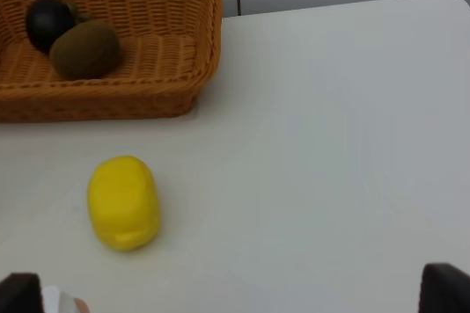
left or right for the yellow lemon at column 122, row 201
left

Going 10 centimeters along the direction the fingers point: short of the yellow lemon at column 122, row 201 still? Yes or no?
yes

